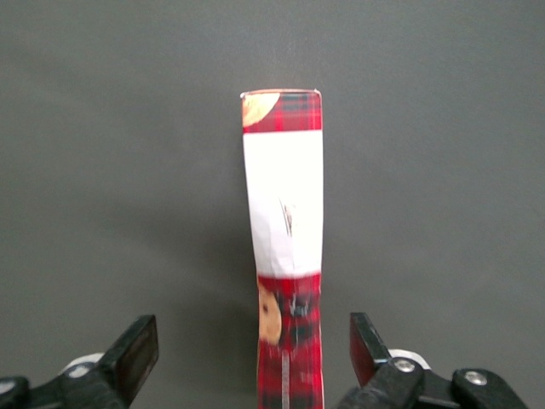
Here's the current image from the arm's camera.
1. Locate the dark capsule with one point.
no dark capsule in view
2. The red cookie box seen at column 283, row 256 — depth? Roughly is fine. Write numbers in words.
eighteen centimetres
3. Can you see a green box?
no
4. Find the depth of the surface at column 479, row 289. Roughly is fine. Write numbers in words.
twenty-seven centimetres
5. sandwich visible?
no
